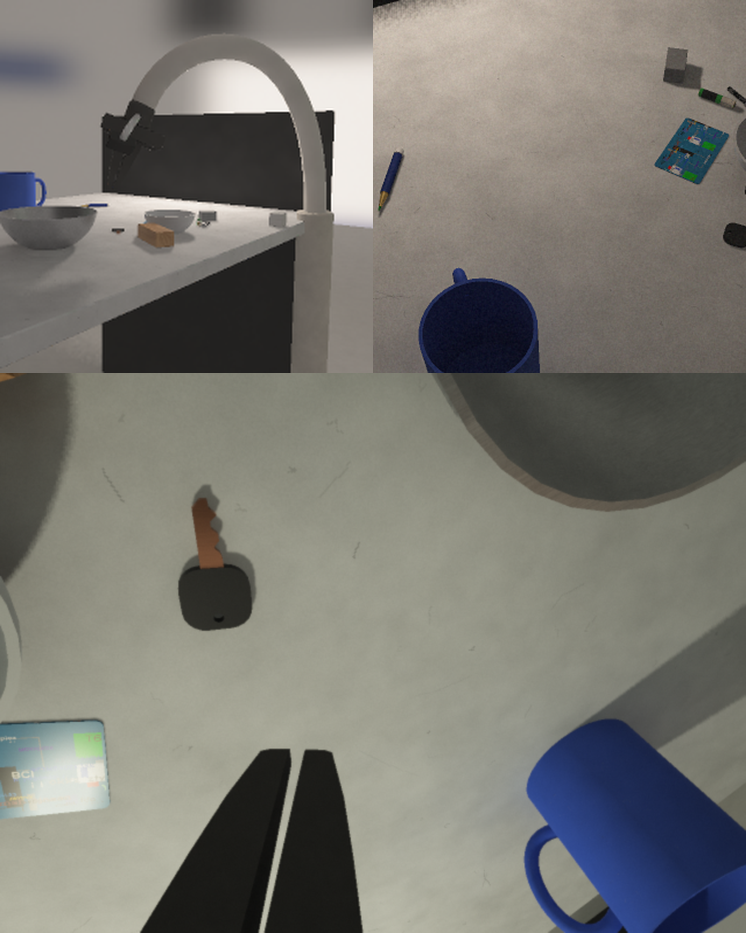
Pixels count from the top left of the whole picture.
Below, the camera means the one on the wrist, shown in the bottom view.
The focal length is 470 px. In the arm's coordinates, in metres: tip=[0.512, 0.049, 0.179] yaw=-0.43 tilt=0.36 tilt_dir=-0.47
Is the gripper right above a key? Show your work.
Key: at (213, 580)
Going straight down, the gripper lands at: (254, 598)
Error right in the image ≈ -0.014 m
Error up in the image ≈ 0.012 m
Image right, in the arm's axes = (cos(yaw), sin(yaw)) = (cos(-0.43), sin(-0.43)) = (0.909, -0.417)
Image up, in the arm's axes = (-sin(yaw), cos(yaw)) = (0.417, 0.909)
Move = error right · image right + error up · image up = -0.014 · (0.909, -0.417) + 0.012 · (0.417, 0.909) = (-0.008, 0.017) m
Goal = tip + move = (0.512, 0.049) + (-0.008, 0.017) = (0.504, 0.066) m
Distance to move = √((-0.008)² + 0.017²) = 0.019 m
Lined up (within 0.02 m)? 0.019 < 0.02, so yes
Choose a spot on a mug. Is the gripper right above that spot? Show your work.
Mug: at (634, 835)
Going straight down, the gripper lands at: (254, 598)
Error right in the image ≈ 0.182 m
Error up in the image ≈ -0.145 m
Image right, in the arm's axes = (cos(yaw), sin(yaw)) = (cos(-0.43), sin(-0.43)) = (0.909, -0.417)
Image up, in the arm's axes = (-sin(yaw), cos(yaw)) = (0.417, 0.909)
Move = error right · image right + error up · image up = 0.182 · (0.909, -0.417) + (-0.145) · (0.417, 0.909) = (0.105, -0.208) m
Goal = tip + move = (0.512, 0.049) + (0.105, -0.208) = (0.617, -0.159) m
Distance to move = √(0.105² + (-0.208)²) = 0.233 m
Lined up (within 0.02 m)? 0.233 ≥ 0.02, so no
